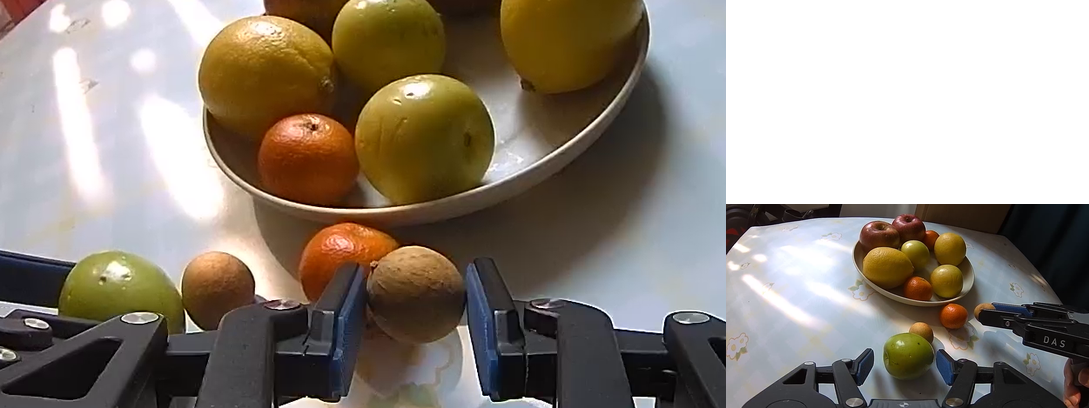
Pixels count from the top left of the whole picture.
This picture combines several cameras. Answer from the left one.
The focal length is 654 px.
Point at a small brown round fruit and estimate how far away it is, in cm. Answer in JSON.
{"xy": [416, 294], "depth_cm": 13.8}
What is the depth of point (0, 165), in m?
0.349
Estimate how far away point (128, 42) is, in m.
0.420
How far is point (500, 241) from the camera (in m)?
0.221
